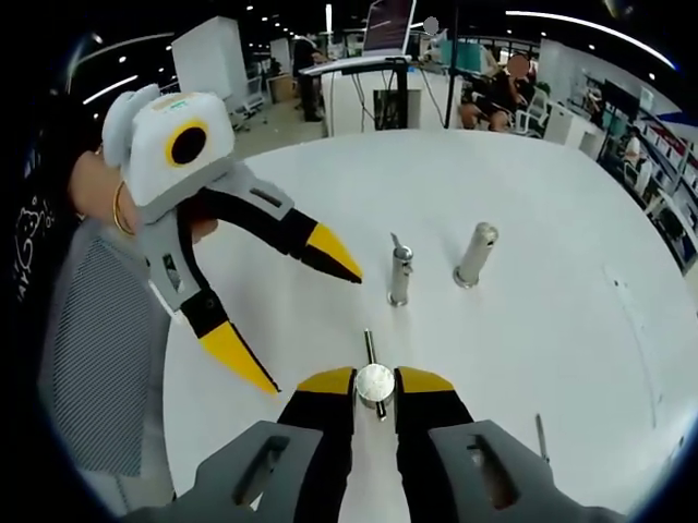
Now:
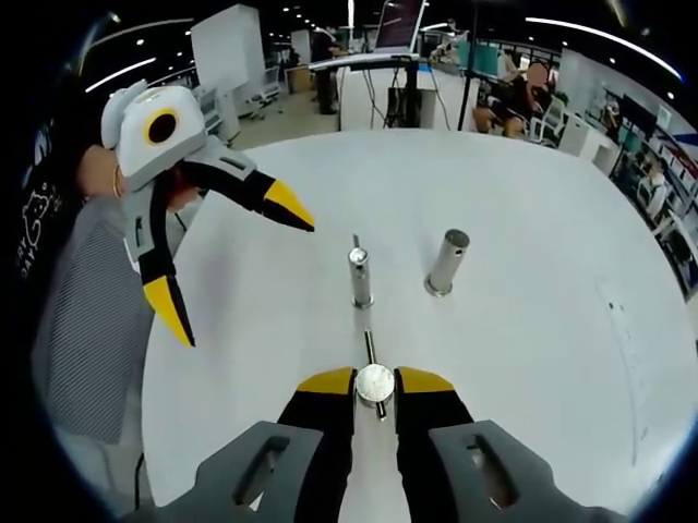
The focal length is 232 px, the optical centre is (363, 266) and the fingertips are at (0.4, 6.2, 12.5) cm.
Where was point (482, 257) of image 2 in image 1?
[500, 249]
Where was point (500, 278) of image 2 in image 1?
[519, 267]
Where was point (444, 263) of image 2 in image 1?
[473, 255]
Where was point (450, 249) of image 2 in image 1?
[481, 241]
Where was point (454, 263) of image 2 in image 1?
[484, 254]
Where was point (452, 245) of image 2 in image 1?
[483, 237]
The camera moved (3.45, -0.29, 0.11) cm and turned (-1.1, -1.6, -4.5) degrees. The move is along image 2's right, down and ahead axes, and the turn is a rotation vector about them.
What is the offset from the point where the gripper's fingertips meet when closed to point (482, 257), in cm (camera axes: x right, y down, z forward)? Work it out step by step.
Same point in image 1: (500, 249)
Lens distortion: too large to triangulate
Depth ≈ 22.4 cm
Right of the camera ≈ 12.7 cm
Down from the camera ≈ -0.9 cm
Offset = (right, down, depth) − fingertips = (12.7, -0.9, 22.4) − (0.4, 6.2, 12.5) = (12.3, -7.1, 9.9) cm
Is that point where the fingertips would close? no
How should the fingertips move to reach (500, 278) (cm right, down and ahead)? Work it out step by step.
Same point in image 1: (519, 267)
Lens distortion: too large to triangulate
Depth ≈ 20.7 cm
Right of the camera ≈ 13.9 cm
Down from the camera ≈ 1.3 cm
Offset = (right, down, depth) − fingertips = (13.9, 1.3, 20.7) − (0.4, 6.2, 12.5) = (13.5, -4.9, 8.2) cm
Is that point where the fingertips would close? no
